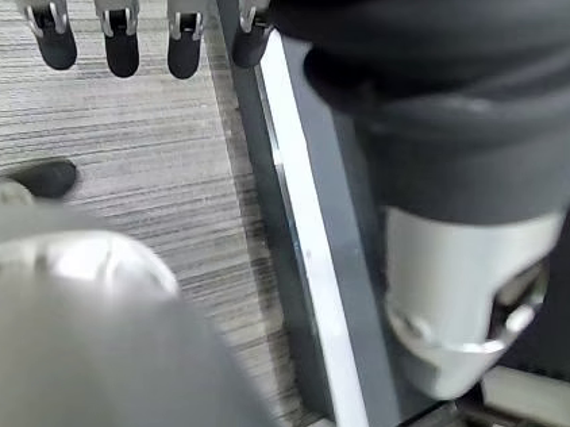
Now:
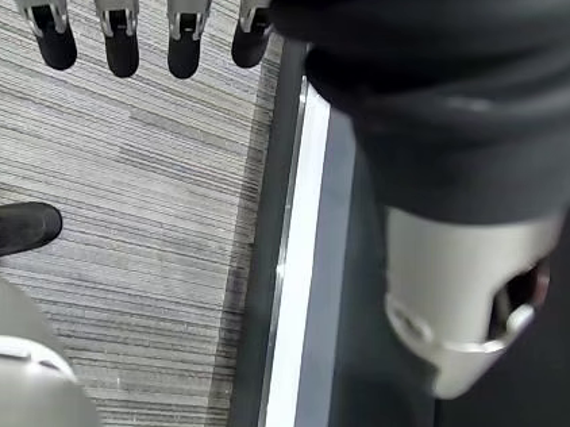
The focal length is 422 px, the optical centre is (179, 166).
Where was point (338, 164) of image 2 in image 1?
out of view
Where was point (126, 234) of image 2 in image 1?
[118, 144]
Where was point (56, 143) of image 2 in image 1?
[14, 85]
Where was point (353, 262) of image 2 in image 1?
hidden
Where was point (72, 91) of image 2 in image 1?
[7, 29]
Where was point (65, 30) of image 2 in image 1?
on the gripper
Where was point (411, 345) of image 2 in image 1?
on the gripper
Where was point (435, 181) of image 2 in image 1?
on the gripper
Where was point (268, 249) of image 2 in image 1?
[253, 104]
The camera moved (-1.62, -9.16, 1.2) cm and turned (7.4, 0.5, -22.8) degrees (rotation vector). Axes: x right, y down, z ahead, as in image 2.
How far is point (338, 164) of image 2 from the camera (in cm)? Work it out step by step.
In image 1: out of view, so can't triangulate
Depth ≈ 65.8 cm
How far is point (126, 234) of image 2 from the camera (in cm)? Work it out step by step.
In image 1: (118, 144)
Lens distortion: small
Without the rotation = (118, 144) rotated by (-7.4, -0.5, 22.8) degrees = (117, 174)
Parallax in y = 174 - 234 = -60 px
Pixels from centre = 174 - 166 = 8 px
Depth = (focal length · move down - pixels from centre · move ahead) / parallax = (422 · (-9.16) - 8 · 1.2) / (-60) = (-3865.52 - 9.6) / (-60) = -3875.12 / (-60) = 64.6 cm
